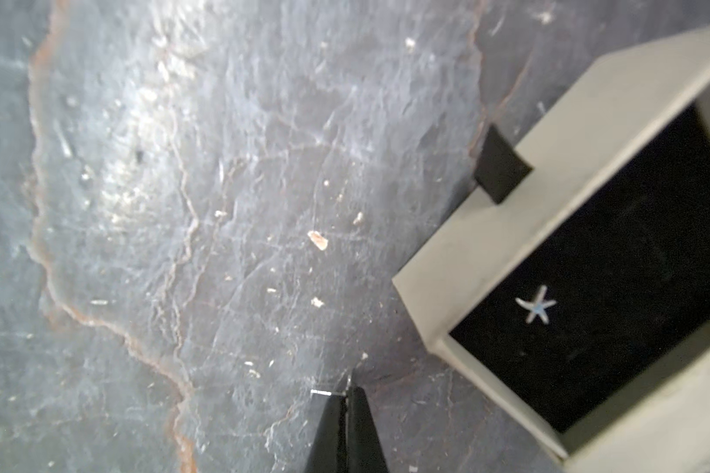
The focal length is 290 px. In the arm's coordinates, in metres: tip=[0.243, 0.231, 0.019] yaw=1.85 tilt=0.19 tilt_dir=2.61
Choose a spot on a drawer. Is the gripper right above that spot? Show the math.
Drawer: pixel (473, 253)
Where the gripper would land: (339, 394)
Gap right in the picture ≈ 0.026 m
Gap up in the picture ≈ 0.058 m
Picture right, in the arm's axes = (cos(yaw), sin(yaw)) = (cos(1.85), sin(1.85)) = (-0.276, 0.961)
Picture up, in the arm's axes = (-sin(yaw), cos(yaw)) = (-0.961, -0.276)
Move = gap right × picture right + gap up × picture up = 0.026 × (-0.276, 0.961) + 0.058 × (-0.961, -0.276) = (-0.063, 0.009) m
New position = tip + move = (0.243, 0.231) + (-0.063, 0.009) = (0.180, 0.240) m
Length of the move = √((-0.063)² + 0.009²) = 0.064 m
Lined up (within 0.02 m)? 0.064 ≥ 0.02, so no
